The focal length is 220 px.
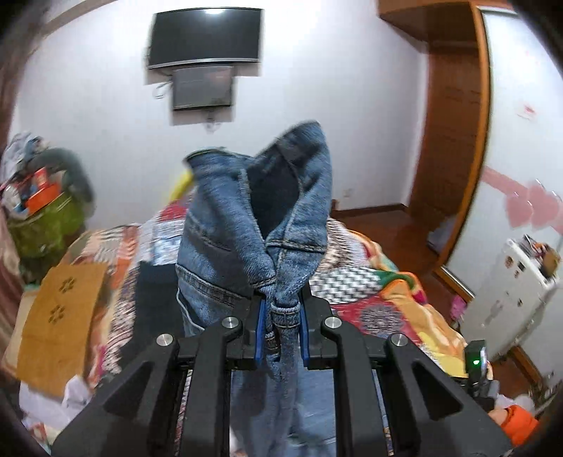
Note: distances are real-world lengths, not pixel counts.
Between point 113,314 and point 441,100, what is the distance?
2651 mm

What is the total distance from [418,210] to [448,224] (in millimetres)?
550

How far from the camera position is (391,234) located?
5.935 ft

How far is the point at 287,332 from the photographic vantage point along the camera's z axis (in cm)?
9.2

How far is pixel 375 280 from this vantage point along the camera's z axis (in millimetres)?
526

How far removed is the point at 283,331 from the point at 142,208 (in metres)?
1.63

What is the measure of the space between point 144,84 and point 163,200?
2.763 ft

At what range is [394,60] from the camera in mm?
1355

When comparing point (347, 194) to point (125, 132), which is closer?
point (125, 132)

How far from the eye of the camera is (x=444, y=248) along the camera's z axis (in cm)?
118.4

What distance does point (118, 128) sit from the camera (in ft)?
3.31

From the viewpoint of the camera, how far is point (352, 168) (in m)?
1.81

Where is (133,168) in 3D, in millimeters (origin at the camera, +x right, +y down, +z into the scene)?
(-1019, -402, 1183)

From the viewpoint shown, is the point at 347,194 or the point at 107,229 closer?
the point at 107,229

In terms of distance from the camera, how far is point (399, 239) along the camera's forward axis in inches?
68.10

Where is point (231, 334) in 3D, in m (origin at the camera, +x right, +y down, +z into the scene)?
(-0.018, 0.039, 0.070)

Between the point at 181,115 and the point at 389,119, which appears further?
the point at 389,119

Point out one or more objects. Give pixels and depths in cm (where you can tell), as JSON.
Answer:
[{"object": "wooden wardrobe", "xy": [454, 141], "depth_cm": 139.5}, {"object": "television", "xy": [205, 35]}, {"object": "dark garment", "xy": [154, 302], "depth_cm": 42.0}, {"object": "brown board", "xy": [59, 316]}]
